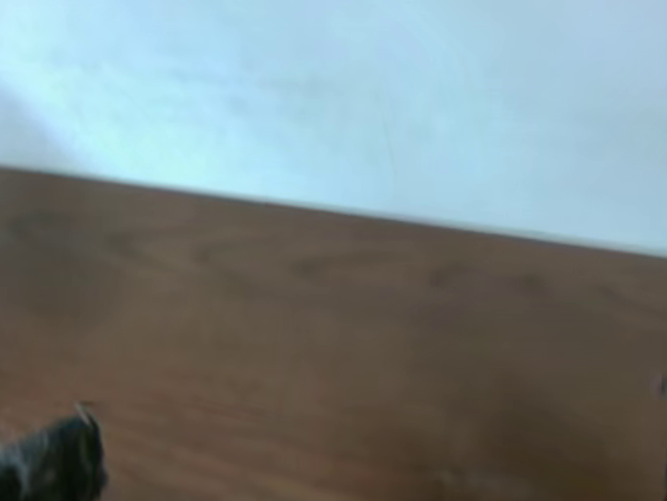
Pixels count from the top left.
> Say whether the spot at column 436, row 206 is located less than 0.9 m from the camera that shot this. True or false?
True
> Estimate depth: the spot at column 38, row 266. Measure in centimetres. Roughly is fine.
Around 58 cm.
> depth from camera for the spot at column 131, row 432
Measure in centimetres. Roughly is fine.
Looks like 43 cm.
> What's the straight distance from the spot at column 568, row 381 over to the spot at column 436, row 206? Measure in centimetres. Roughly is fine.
Approximately 24 cm.
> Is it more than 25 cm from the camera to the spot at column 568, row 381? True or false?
True
